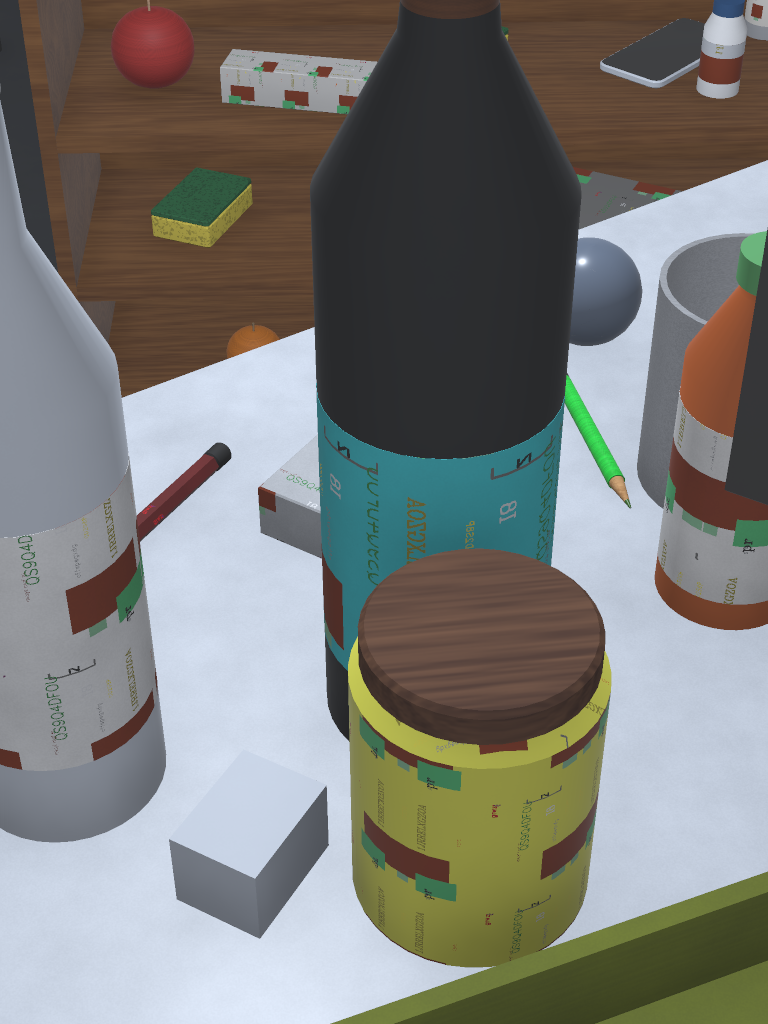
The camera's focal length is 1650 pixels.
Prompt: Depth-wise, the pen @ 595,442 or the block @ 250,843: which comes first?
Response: the block

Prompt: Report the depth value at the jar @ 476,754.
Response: about 19.9 inches

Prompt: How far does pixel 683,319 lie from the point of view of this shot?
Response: about 28.0 inches

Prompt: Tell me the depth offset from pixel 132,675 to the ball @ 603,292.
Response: about 9.8 inches

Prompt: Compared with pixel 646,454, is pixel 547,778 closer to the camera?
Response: yes

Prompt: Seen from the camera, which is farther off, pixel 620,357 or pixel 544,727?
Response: pixel 620,357

